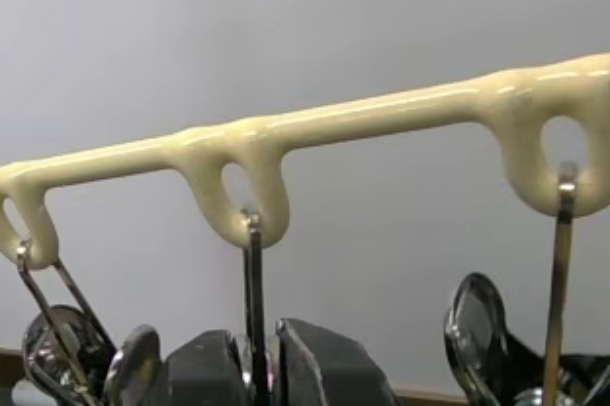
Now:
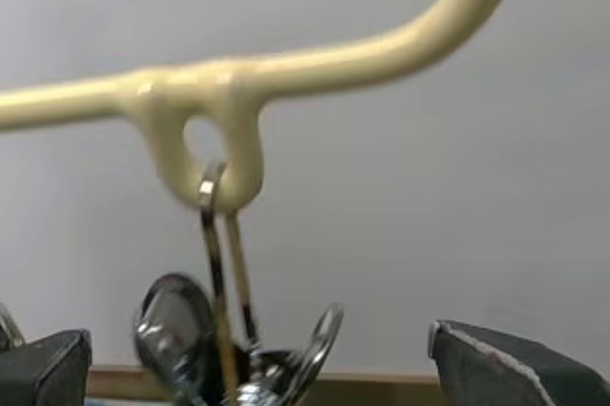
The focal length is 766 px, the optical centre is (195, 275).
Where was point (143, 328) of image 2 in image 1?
moved
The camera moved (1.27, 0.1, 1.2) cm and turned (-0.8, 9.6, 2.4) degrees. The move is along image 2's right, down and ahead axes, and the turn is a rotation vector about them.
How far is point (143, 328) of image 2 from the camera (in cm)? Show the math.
Match in image 1: it moved, so can't triangulate
Depth by eye ~ 22.8 cm
